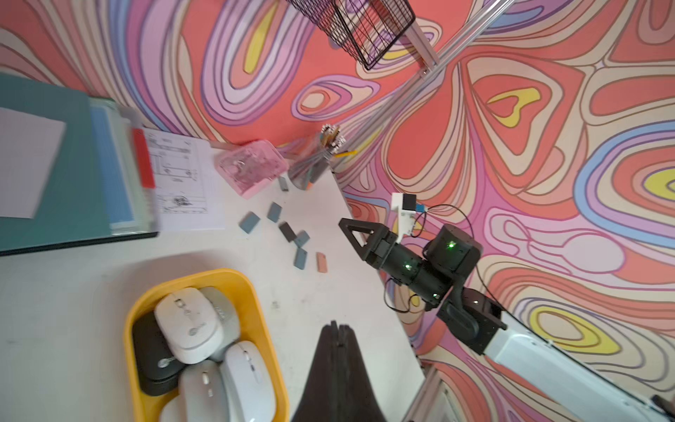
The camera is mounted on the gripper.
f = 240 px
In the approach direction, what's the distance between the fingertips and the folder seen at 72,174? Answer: 24.0 centimeters
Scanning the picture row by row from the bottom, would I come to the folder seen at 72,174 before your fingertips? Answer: no
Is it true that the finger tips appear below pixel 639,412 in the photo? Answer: no
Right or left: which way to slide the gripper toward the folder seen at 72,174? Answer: left
